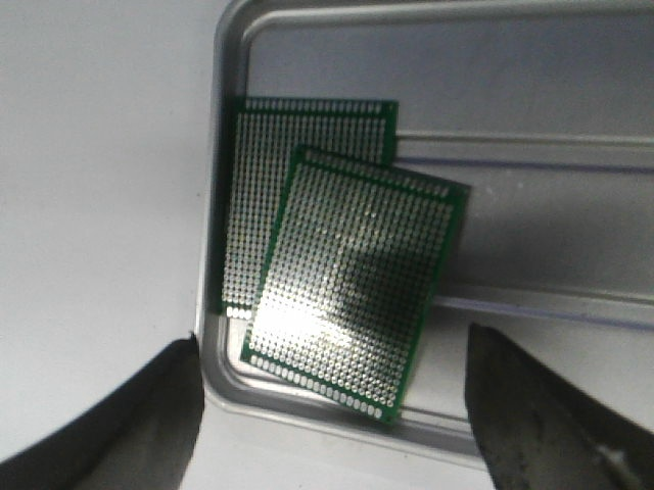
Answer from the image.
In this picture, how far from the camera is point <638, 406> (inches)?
5.9
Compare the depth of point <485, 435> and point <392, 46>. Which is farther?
point <392, 46>
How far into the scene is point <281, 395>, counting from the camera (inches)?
7.3
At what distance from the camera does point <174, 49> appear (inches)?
7.9
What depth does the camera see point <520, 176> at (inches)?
6.3
